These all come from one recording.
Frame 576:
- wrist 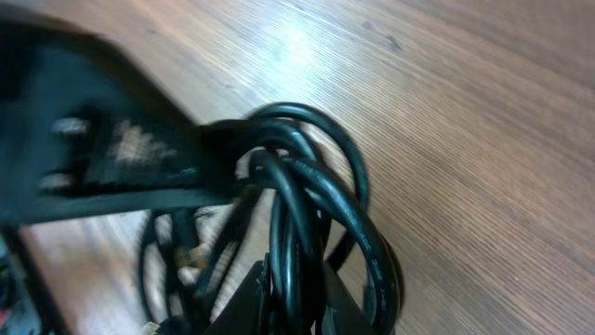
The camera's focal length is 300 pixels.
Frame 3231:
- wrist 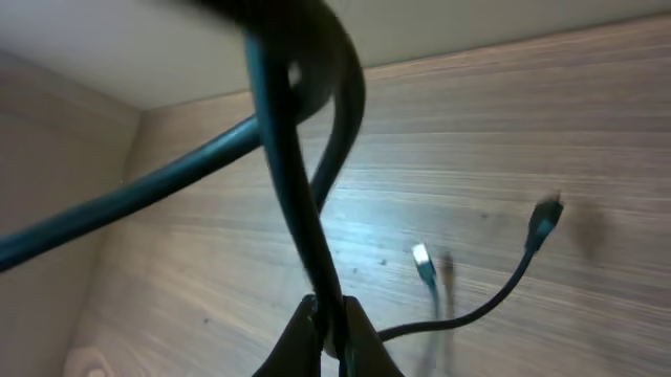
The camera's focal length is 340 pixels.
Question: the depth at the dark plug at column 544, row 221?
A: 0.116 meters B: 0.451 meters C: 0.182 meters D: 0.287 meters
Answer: D

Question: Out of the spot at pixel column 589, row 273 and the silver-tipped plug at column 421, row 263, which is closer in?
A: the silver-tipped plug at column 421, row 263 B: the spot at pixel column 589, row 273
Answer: B

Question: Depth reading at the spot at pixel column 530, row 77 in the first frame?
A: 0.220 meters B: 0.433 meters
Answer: A

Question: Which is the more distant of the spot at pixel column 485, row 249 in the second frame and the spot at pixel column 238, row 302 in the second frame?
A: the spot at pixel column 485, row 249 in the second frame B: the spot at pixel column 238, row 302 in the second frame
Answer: B

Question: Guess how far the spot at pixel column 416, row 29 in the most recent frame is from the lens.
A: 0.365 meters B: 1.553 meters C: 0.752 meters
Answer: A

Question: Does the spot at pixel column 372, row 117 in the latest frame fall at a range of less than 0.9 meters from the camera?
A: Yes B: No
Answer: A

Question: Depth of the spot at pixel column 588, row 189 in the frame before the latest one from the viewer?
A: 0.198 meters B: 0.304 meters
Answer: A

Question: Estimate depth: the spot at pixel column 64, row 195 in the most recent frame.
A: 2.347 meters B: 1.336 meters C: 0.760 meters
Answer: C

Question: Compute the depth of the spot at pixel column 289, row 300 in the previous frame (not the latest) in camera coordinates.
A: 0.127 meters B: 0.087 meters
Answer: B

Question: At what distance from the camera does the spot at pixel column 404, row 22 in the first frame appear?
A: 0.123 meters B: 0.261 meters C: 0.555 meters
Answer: B

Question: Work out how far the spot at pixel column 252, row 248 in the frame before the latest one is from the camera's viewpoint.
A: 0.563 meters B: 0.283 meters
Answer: B

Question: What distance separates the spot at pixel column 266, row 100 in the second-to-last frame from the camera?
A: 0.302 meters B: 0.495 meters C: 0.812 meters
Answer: A

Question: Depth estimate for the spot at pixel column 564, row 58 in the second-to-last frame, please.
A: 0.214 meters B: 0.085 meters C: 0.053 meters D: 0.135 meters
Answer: A

